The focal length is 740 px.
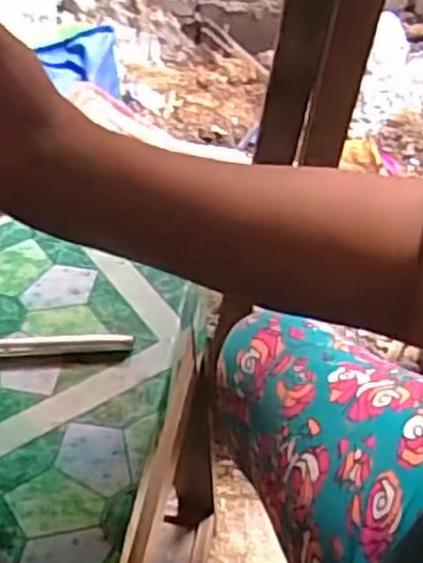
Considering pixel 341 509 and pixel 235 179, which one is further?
pixel 341 509

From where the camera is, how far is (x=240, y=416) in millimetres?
666

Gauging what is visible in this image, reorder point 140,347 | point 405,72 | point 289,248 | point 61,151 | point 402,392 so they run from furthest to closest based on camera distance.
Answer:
point 405,72
point 402,392
point 140,347
point 289,248
point 61,151

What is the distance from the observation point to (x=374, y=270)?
1.339ft

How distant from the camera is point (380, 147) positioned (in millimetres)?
1318

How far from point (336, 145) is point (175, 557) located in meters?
0.548

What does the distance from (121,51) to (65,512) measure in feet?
3.943

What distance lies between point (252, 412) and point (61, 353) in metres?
0.203

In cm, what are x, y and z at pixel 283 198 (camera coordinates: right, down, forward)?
(4.0, -4.7, 41.1)

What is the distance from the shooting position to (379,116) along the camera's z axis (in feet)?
4.459

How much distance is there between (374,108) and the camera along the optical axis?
54.04 inches

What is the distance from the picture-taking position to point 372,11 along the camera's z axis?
60.5 cm

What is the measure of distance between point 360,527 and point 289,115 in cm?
39.8

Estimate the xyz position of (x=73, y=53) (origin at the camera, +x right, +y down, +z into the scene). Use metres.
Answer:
(-0.187, -0.313, 1.025)

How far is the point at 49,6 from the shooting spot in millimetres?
1331

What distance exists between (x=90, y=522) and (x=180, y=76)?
1.146 m

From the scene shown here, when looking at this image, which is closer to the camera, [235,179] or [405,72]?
[235,179]

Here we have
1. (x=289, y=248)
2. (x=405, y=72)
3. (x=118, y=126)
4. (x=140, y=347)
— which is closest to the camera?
(x=289, y=248)

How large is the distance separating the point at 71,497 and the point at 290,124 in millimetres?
438

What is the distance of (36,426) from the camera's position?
1.589ft

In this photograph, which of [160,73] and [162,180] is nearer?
[162,180]

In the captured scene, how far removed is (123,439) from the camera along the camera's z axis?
474 mm

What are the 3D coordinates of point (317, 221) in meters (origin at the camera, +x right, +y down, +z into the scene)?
(0.059, -0.034, 0.409)
